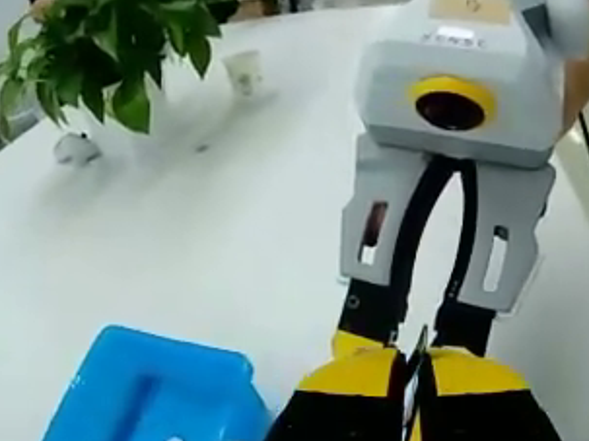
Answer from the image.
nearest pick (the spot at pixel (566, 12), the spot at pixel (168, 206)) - the spot at pixel (566, 12)
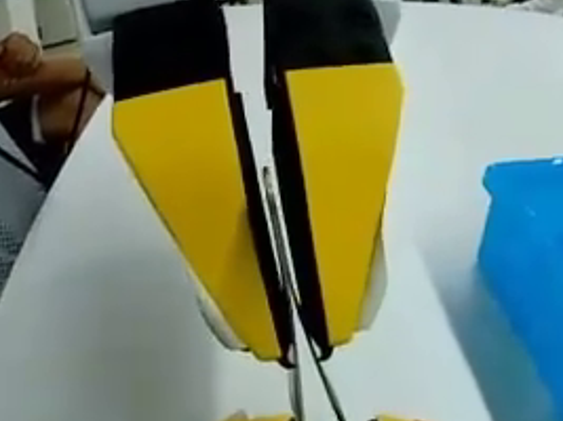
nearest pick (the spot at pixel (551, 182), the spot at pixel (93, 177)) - the spot at pixel (551, 182)
